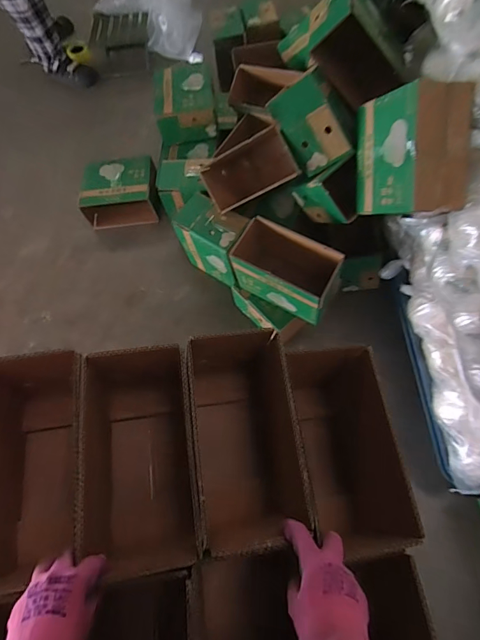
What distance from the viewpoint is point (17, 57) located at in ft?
6.42

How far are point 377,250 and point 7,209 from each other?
1.49m

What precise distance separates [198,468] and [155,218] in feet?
3.94

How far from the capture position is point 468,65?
33.69 inches

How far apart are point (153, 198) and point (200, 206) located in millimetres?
296

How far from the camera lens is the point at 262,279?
1.09 metres

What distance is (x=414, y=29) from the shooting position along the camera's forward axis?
1.10m

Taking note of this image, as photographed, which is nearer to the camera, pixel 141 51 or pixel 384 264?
pixel 384 264

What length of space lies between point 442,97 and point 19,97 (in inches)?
78.46

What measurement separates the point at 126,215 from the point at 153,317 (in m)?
0.43

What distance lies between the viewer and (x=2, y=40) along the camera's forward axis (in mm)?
2024

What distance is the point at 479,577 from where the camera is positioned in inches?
43.02

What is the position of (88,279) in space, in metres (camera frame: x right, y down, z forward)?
(-0.566, -0.155, 1.510)

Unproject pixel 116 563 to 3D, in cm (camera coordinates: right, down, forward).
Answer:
(-19.7, 38.5, 67.0)

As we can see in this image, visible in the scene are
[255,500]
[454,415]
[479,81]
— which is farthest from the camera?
[454,415]

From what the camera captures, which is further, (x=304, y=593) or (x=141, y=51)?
(x=141, y=51)

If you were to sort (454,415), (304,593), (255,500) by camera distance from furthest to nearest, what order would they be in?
(454,415), (255,500), (304,593)

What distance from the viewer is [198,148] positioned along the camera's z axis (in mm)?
1532

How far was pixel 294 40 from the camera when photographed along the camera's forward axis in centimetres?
142.4

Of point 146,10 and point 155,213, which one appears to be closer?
point 155,213

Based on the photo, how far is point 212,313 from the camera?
1.45 meters

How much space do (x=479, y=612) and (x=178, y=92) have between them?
5.956ft

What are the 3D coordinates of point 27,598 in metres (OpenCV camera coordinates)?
(-0.217, 0.282, 0.433)
